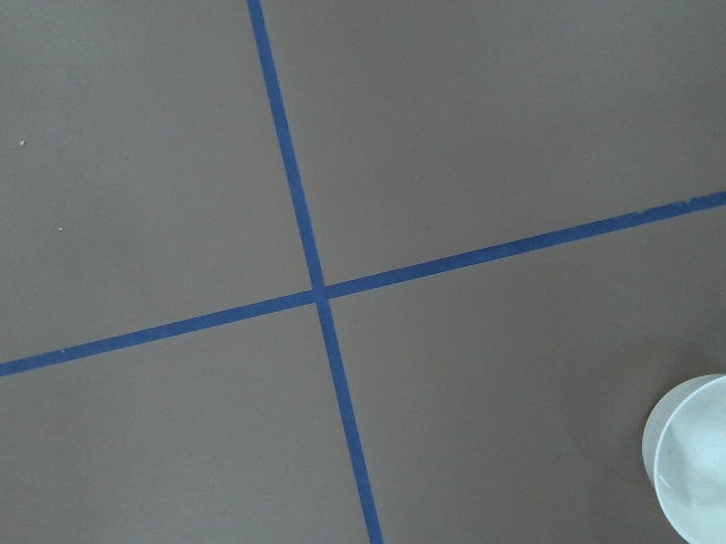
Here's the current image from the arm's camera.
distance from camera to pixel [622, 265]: 15 inches
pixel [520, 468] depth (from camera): 15 inches
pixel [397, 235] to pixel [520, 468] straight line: 8 inches
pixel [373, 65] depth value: 15 inches
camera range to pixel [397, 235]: 15 inches
